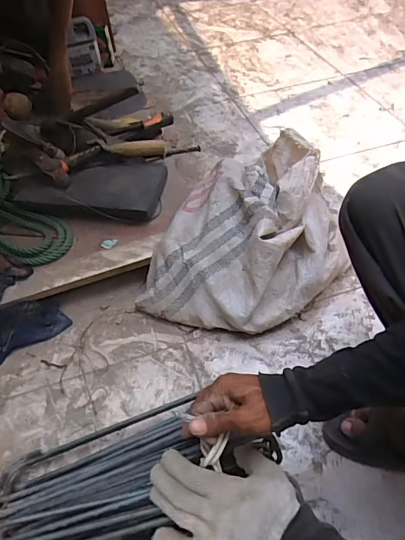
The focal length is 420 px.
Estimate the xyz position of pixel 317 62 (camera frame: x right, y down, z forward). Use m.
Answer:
(0.391, -0.703, 1.427)

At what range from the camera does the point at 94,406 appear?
2.306 feet

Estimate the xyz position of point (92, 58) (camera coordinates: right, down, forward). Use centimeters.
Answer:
(-31.2, -59.9, 118.9)

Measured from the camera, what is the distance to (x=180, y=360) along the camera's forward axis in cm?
75.0

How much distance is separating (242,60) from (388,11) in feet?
2.25

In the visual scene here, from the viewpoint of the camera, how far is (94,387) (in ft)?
2.37

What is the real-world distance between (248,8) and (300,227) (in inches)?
59.08

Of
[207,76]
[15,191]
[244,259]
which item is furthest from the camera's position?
[207,76]

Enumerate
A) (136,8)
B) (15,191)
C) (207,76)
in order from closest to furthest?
(15,191)
(207,76)
(136,8)

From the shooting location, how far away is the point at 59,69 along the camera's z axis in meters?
1.09

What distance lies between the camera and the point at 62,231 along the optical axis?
2.794 feet

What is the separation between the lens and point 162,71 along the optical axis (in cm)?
146.3

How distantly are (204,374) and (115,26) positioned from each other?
1.60 m

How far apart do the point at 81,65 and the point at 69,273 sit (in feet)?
2.34

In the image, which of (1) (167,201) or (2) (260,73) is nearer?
(1) (167,201)

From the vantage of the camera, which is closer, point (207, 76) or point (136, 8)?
point (207, 76)

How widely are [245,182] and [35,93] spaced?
0.72 m

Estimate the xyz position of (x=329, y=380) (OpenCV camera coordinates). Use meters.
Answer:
(0.128, 0.112, 0.424)

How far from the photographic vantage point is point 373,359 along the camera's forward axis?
16.41 inches

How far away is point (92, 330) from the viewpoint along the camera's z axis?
795 mm

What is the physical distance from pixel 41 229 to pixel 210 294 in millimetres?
379

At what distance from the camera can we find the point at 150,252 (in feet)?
2.68
